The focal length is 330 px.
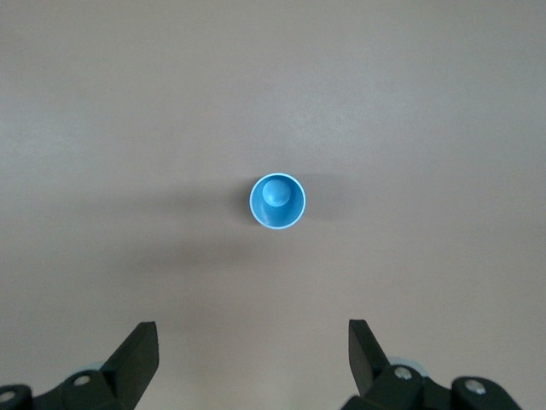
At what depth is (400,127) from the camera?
1.781ft

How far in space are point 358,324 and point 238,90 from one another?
0.469 meters

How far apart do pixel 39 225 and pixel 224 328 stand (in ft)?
1.228

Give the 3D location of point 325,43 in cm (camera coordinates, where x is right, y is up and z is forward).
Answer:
(8.0, 25.7, 52.1)

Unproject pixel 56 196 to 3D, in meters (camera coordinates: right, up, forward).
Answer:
(-0.377, 0.016, 0.564)

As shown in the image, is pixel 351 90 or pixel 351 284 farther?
pixel 351 284

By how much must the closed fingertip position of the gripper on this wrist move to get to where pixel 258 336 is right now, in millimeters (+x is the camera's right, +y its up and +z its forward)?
(-21, -180, 444)

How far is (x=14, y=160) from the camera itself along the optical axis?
1.815 ft

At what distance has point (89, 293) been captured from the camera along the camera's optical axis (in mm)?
594

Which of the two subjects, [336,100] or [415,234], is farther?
[415,234]

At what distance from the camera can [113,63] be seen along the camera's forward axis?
52.7 centimetres

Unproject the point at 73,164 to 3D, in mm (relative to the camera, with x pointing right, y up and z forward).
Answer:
(-341, 71, 555)

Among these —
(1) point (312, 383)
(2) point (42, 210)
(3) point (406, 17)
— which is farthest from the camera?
(1) point (312, 383)

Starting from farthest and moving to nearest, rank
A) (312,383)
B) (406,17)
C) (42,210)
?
(312,383), (42,210), (406,17)

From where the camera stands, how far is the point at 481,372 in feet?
2.029

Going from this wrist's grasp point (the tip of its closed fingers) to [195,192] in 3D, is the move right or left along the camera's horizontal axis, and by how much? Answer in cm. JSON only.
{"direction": "left", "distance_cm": 12.4}

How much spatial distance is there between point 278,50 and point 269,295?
415mm

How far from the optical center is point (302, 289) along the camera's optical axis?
0.592 meters

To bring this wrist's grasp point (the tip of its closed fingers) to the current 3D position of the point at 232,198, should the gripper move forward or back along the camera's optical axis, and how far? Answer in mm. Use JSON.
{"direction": "forward", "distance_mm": 401}

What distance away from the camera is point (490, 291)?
1.938 feet

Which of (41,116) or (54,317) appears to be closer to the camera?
(41,116)

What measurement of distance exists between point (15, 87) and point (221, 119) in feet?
1.111

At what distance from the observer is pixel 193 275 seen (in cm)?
58.8

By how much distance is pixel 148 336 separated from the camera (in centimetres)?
13.7

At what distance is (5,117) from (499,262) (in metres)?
0.881

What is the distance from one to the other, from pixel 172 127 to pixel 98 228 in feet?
0.725

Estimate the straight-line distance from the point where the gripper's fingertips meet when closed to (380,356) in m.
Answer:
0.068
